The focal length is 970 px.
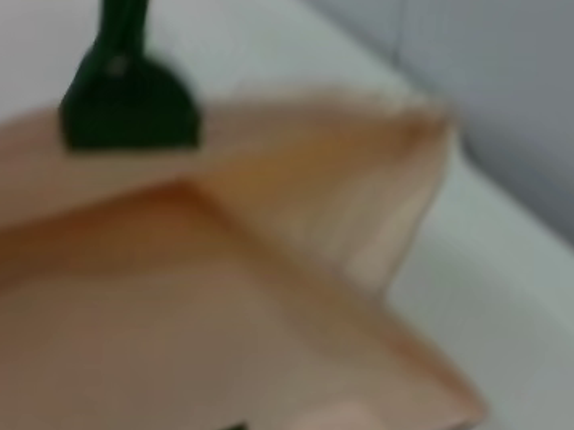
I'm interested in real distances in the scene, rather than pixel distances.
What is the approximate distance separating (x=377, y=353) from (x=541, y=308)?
11.0 centimetres

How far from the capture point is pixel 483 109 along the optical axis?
19.98 inches

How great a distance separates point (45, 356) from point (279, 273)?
0.095 meters

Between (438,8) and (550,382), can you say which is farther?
(438,8)

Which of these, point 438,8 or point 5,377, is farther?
point 438,8

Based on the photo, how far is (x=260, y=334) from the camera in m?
0.361

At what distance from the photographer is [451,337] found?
0.394 metres

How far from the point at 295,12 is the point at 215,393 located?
344 millimetres

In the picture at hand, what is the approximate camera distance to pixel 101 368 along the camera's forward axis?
0.355 m

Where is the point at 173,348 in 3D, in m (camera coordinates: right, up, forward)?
(-0.042, -0.050, 0.363)

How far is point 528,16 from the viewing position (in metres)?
0.464

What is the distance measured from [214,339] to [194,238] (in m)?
0.061

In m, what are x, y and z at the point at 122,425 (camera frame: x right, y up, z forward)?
(-0.056, -0.072, 0.332)

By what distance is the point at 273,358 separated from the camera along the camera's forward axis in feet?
1.140

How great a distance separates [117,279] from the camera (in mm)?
393

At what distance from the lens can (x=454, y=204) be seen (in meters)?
0.474

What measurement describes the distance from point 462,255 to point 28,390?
0.200 m

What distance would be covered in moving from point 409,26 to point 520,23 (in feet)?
0.292

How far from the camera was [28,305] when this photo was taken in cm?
38.2

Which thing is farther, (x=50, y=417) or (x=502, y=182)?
(x=502, y=182)

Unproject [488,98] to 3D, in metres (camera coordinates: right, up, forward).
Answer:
(0.104, 0.060, 0.503)
